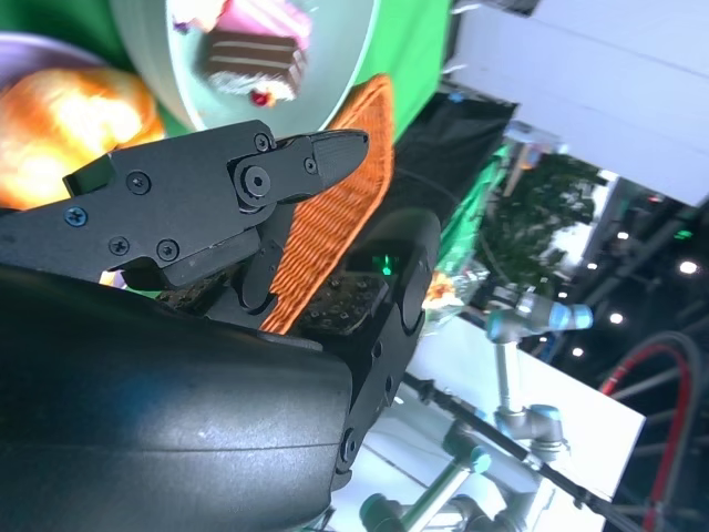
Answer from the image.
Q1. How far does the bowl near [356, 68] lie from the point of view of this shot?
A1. 365 millimetres

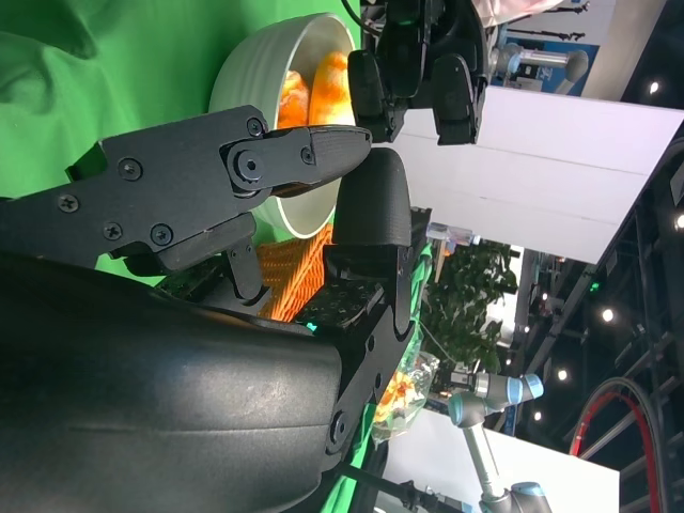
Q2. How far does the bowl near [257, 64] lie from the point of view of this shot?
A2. 310 millimetres

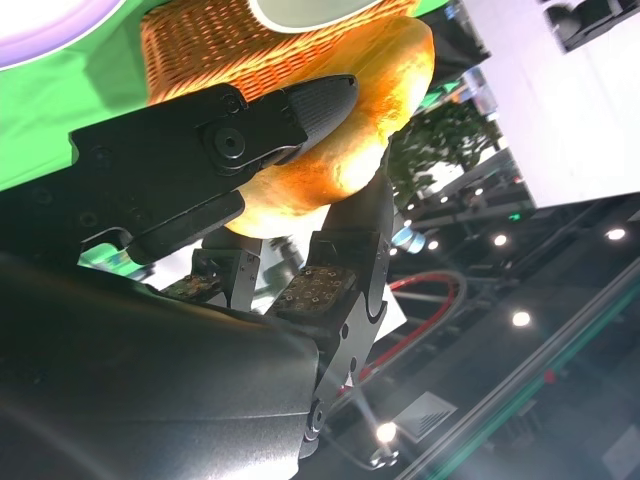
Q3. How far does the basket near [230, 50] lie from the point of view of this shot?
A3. 306 millimetres

